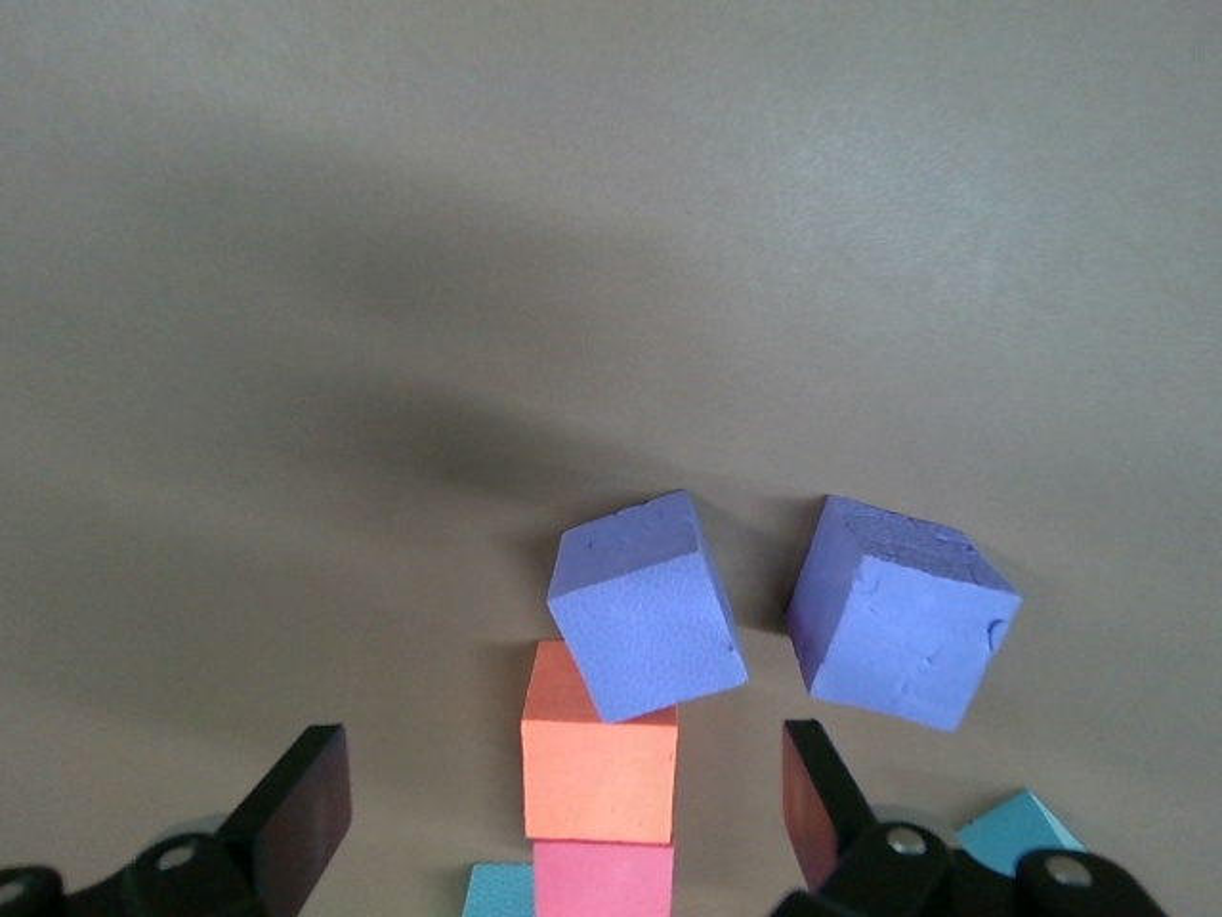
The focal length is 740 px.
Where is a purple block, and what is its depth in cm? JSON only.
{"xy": [902, 612], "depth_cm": 26.5}
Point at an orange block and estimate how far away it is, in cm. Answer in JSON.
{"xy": [600, 778], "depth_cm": 29.3}
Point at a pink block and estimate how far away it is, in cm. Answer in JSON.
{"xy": [592, 879], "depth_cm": 31.0}
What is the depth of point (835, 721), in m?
0.351
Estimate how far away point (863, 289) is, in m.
0.288
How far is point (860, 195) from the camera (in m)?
0.278
